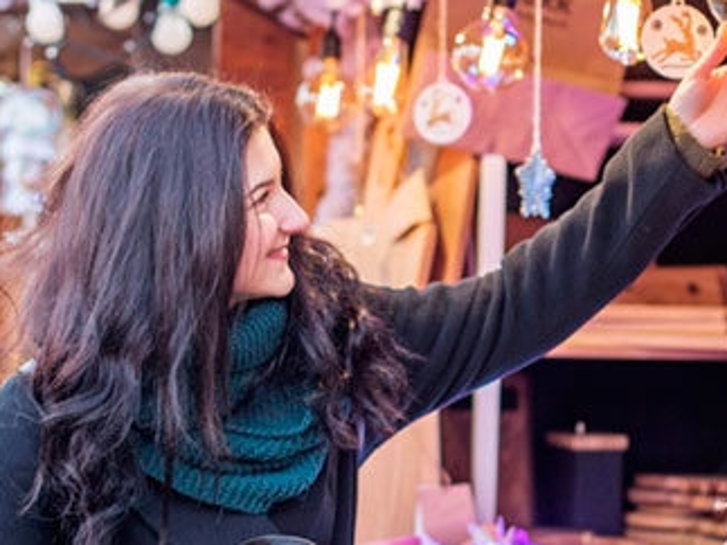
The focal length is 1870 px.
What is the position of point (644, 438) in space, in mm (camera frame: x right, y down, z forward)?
(821, 483, 5417)

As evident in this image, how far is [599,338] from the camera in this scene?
475cm

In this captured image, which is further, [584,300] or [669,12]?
[669,12]

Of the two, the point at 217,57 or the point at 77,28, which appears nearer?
the point at 217,57

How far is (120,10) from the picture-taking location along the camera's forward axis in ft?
19.6

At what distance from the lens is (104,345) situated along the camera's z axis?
7.79ft

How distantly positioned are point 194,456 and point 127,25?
3969mm

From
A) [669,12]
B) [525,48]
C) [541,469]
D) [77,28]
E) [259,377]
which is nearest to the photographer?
[259,377]

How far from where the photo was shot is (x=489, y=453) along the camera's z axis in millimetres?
4836

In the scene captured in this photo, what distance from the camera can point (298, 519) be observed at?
8.06ft

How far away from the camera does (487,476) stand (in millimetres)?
4839

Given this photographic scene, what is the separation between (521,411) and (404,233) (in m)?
0.66

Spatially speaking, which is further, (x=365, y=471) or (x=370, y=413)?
(x=365, y=471)

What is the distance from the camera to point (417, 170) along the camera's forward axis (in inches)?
188

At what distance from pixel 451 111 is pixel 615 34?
108cm

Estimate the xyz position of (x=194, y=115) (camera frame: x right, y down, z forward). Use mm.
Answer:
(-214, -200, 2426)

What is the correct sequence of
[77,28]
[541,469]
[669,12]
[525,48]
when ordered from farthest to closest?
[77,28], [541,469], [525,48], [669,12]

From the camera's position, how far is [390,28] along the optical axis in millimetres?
4584

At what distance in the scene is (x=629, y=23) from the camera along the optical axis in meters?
3.24

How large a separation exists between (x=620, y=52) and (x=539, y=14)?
2.89ft

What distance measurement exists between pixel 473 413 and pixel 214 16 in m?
1.44

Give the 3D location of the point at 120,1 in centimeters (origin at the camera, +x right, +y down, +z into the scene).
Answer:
(-76, -85, 599)

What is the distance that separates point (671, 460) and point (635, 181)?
292 centimetres
